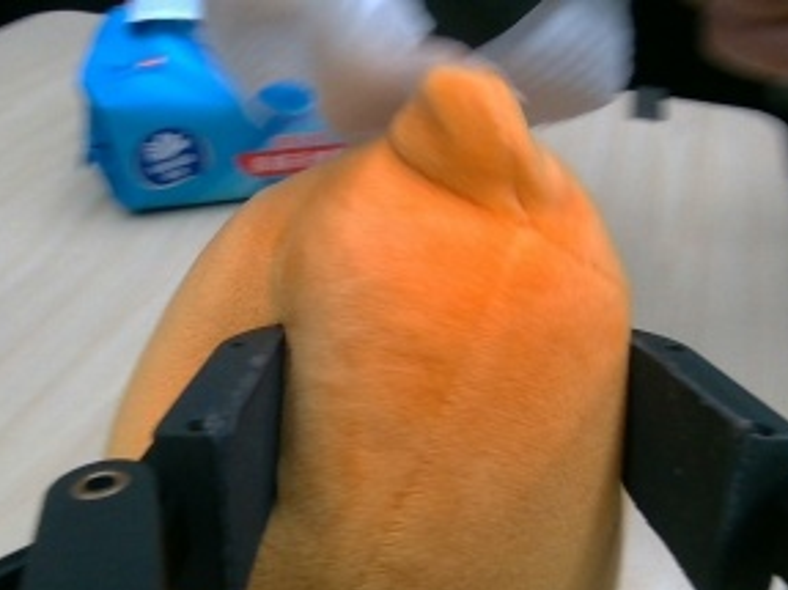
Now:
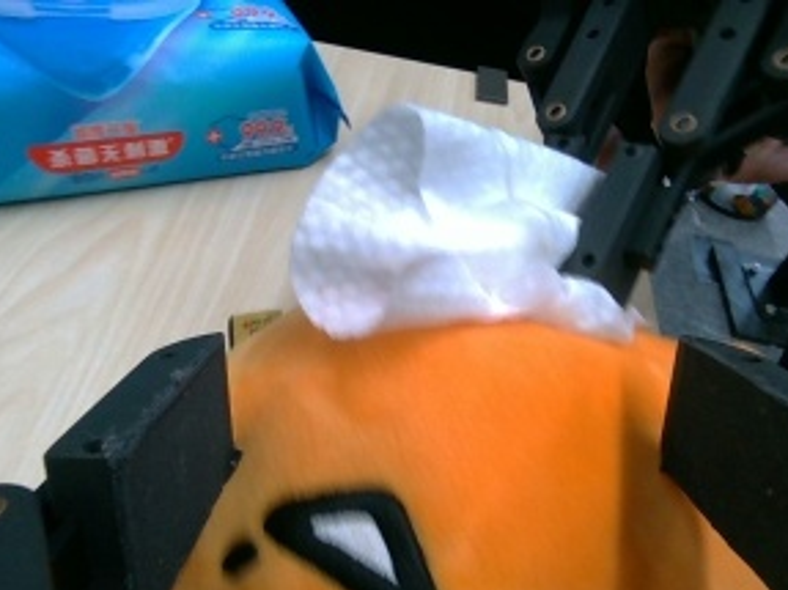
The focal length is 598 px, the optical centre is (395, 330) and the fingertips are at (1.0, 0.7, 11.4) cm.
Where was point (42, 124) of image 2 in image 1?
[251, 135]
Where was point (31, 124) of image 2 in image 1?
[243, 135]
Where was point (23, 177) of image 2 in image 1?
[232, 179]
